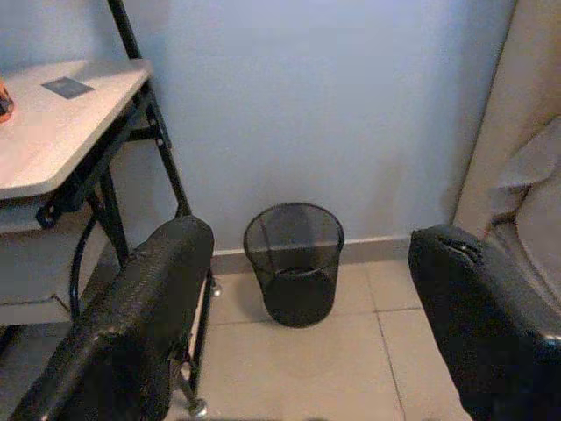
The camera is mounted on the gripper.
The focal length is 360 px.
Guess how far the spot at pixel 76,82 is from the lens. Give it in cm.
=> 63.0 cm
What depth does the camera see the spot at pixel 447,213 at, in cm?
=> 103.9 cm
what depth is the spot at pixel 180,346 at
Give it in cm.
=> 7.4 cm
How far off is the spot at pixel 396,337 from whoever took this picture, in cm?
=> 94.7 cm
